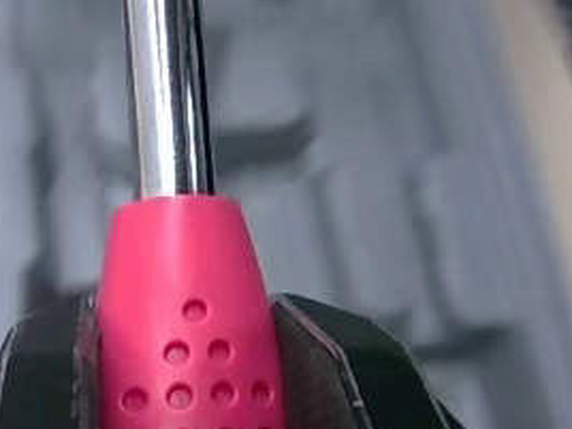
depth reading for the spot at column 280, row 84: 16.4 centimeters
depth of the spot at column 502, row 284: 14.9 centimeters
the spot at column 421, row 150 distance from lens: 16.1 centimeters
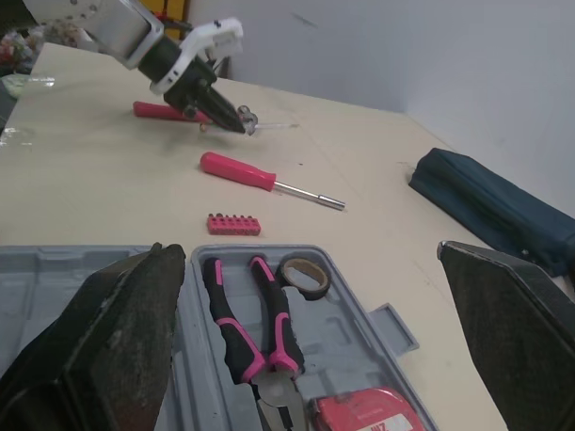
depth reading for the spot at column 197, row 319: 22.8 centimeters
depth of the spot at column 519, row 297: 6.7 centimeters
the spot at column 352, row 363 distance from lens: 24.1 centimeters
